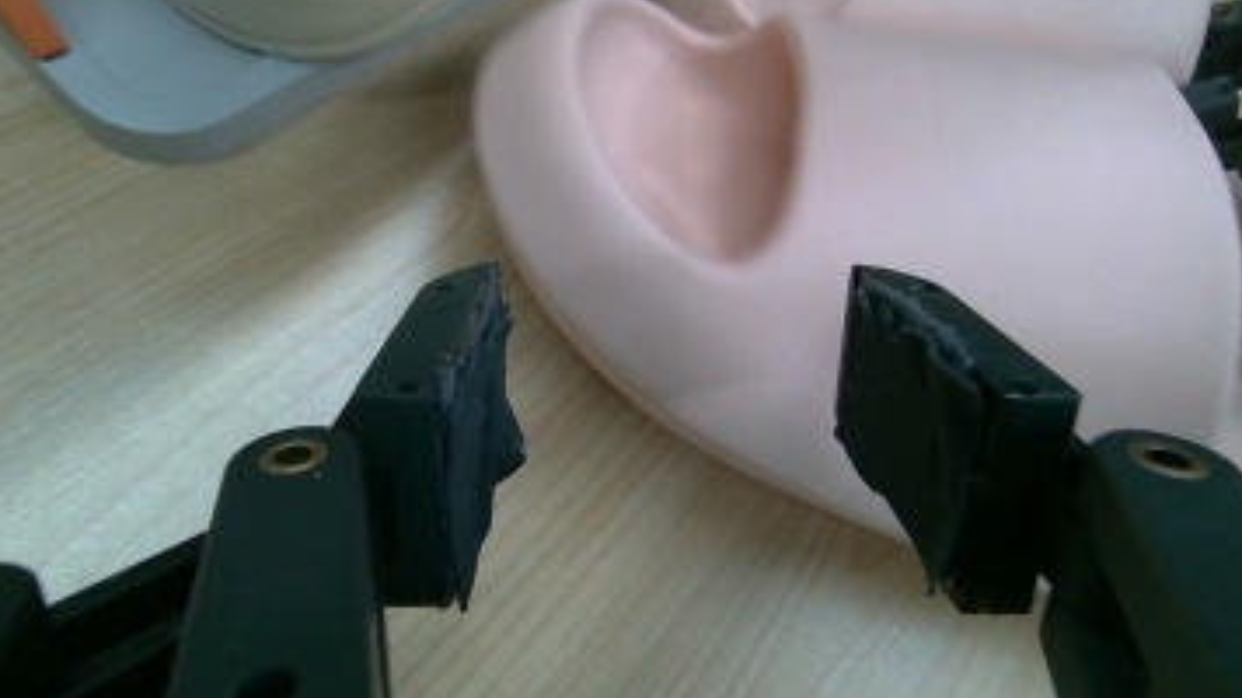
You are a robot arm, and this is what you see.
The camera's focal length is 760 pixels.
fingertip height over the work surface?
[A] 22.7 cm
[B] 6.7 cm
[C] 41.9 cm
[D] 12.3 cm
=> [B]
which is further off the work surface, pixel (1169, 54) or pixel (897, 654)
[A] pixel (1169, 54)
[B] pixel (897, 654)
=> [A]
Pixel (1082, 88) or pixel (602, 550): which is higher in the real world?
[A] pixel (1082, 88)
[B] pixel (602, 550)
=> [A]
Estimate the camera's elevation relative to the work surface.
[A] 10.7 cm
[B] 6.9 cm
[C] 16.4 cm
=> [C]
